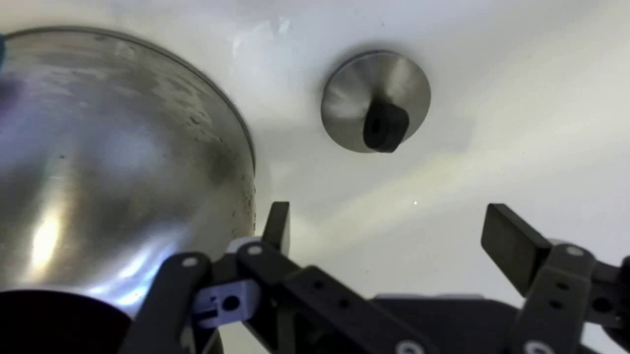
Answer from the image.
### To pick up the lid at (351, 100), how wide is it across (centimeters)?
approx. 7.4 cm

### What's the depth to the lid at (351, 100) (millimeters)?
approx. 240 mm

